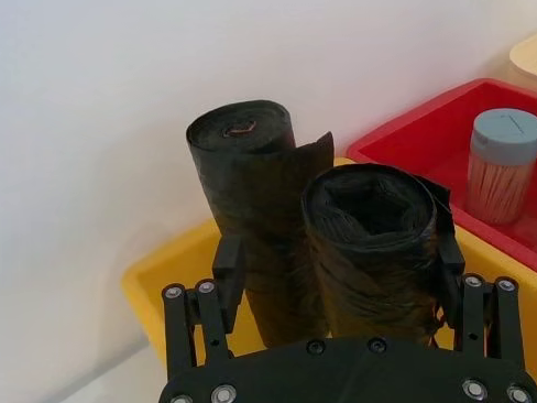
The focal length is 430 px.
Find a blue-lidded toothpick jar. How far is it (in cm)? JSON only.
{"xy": [504, 166], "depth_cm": 31.2}
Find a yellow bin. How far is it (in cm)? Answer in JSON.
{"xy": [153, 272], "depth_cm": 26.0}
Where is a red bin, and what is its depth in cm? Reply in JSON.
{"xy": [413, 120], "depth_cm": 37.1}
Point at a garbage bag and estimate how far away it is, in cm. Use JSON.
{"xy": [373, 289], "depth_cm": 15.1}
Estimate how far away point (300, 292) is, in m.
0.226
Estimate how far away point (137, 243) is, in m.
0.271
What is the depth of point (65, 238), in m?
0.241
